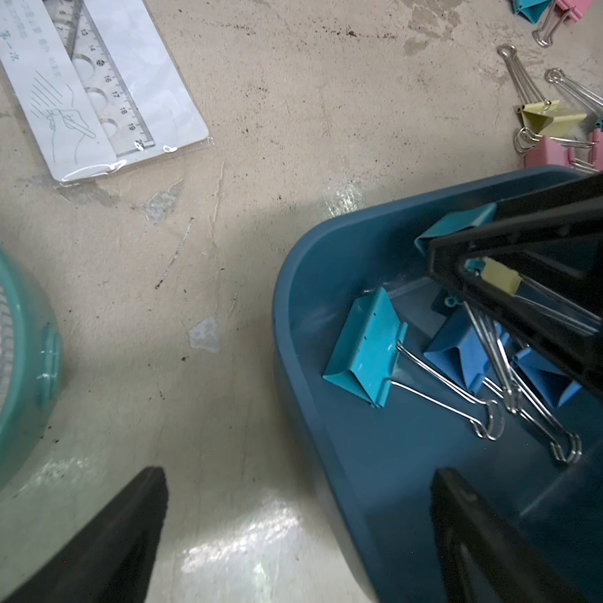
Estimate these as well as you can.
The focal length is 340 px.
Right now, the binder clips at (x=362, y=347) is 81 mm from the gripper tips.
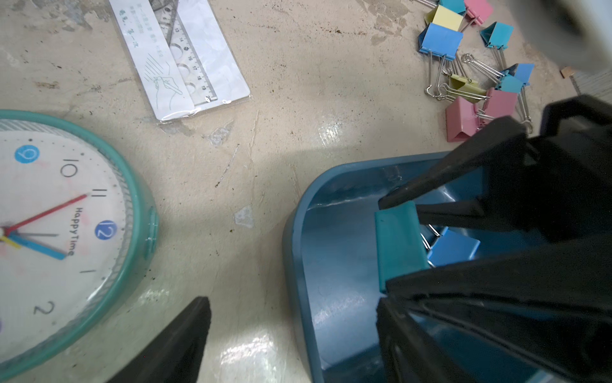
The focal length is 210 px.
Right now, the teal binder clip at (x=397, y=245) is 67 mm from the gripper tips.
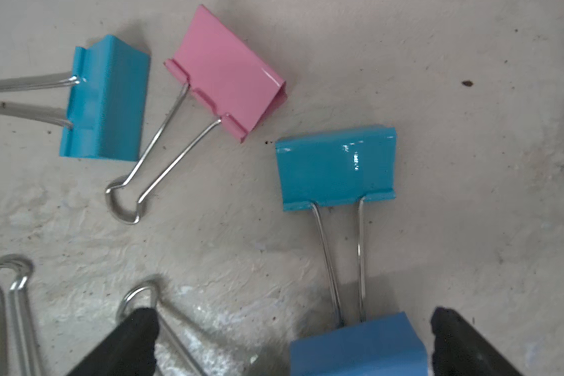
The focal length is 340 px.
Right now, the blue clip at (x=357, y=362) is 49 mm from the gripper tips.
